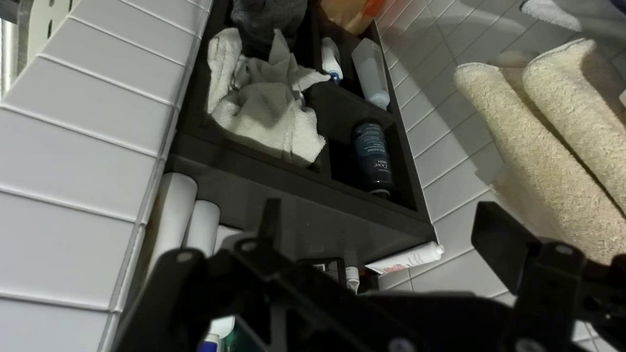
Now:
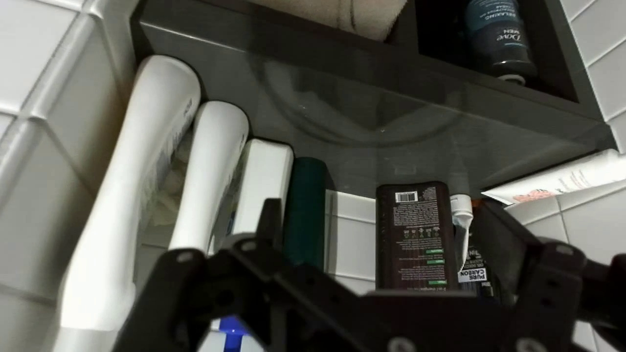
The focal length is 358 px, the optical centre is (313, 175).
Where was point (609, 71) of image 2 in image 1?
[434, 192]
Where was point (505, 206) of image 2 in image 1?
[379, 275]
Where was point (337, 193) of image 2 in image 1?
hidden
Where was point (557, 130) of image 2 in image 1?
[405, 229]
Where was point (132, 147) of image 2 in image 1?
[173, 237]
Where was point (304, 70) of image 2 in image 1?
[269, 190]
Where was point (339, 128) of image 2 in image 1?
[281, 221]
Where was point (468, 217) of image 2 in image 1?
[357, 282]
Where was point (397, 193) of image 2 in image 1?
hidden
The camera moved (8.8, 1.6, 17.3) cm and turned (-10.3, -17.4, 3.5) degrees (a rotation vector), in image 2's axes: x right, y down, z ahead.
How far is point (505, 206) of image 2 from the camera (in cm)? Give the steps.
In image 1: (379, 275)
Lens distortion: small
Without the rotation = (379, 275) rotated by (10.3, 17.4, -3.5) degrees = (502, 207)
Parallax in x = 502 - 505 = -3 px, too small to triangulate
Depth by eye ~ 45.5 cm
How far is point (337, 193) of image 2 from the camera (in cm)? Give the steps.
In image 1: hidden, so can't triangulate
Depth by eye ~ 45.8 cm
